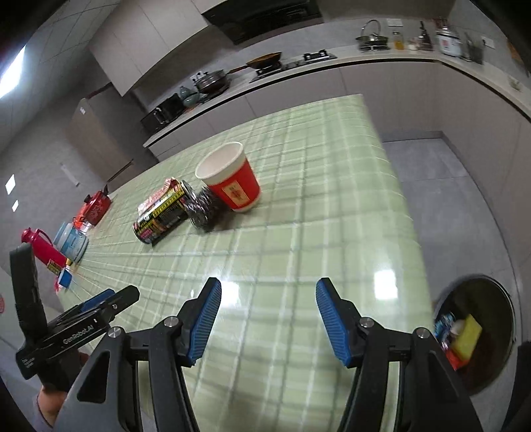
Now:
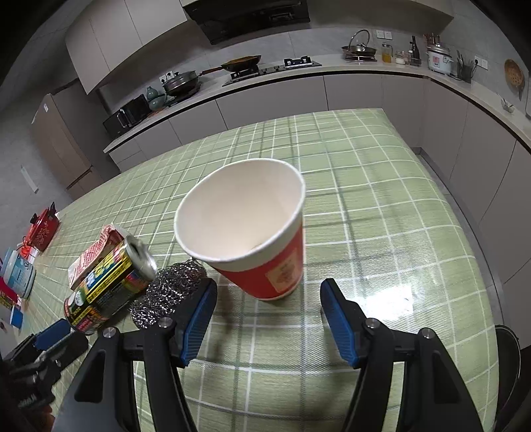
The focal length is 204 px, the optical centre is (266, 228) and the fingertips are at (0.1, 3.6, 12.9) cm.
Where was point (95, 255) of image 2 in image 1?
[159, 196]
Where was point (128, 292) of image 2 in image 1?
[180, 210]
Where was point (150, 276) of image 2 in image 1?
[193, 198]
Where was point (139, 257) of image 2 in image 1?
[188, 191]
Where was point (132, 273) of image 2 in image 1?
[184, 197]
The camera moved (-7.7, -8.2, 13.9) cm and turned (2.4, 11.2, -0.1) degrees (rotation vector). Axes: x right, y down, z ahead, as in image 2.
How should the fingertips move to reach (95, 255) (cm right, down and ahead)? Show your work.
Match in image 1: (159, 196)
Lens distortion: too large to triangulate
Depth: about 17.7 cm
Right of the camera: about -20.4 cm
Down from the camera: about 3.3 cm
From the fingertips = (right, down, depth) - fingertips = (-20.4, 3.3, 17.7) - (0.1, 3.6, 12.9) = (-20.5, -0.3, 4.8) cm
Would the fingertips close on that exact spot? no
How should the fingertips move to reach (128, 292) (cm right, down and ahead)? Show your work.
Match in image 1: (180, 210)
Lens distortion: too large to triangulate
Depth: about 15.9 cm
Right of the camera: about -13.5 cm
Down from the camera: about 6.3 cm
From the fingertips = (right, down, depth) - fingertips = (-13.5, 6.3, 15.9) - (0.1, 3.6, 12.9) = (-13.6, 2.7, 3.0) cm
Would the fingertips close on that exact spot? no
